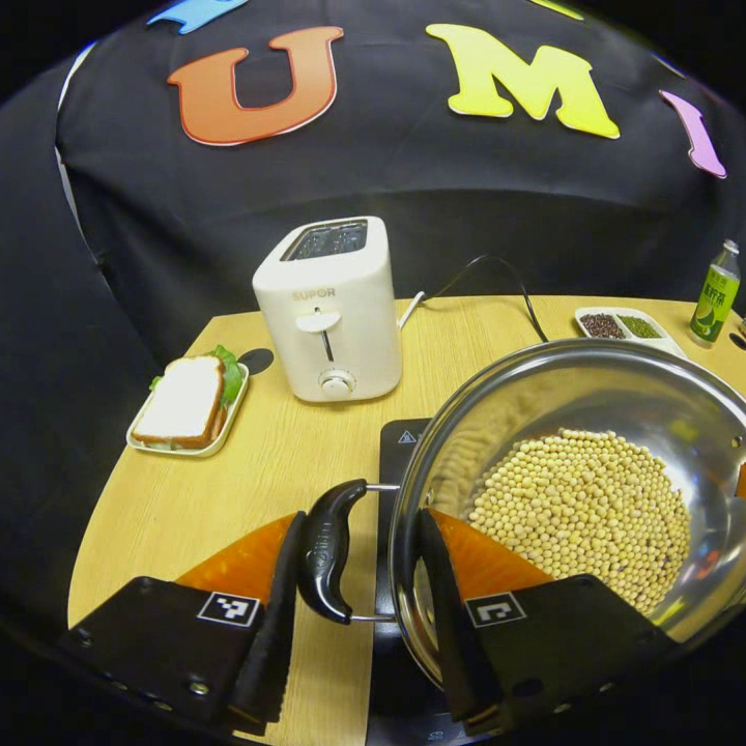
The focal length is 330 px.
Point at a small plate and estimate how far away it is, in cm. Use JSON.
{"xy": [217, 443], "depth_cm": 28.7}
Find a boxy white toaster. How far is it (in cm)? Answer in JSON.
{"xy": [322, 283], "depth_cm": 24.1}
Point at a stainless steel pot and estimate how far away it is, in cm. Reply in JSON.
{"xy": [585, 384], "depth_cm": 18.0}
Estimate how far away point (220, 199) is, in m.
0.428
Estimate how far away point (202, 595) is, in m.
0.063
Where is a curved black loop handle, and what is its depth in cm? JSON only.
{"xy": [322, 557], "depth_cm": 10.7}
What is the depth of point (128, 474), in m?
0.274
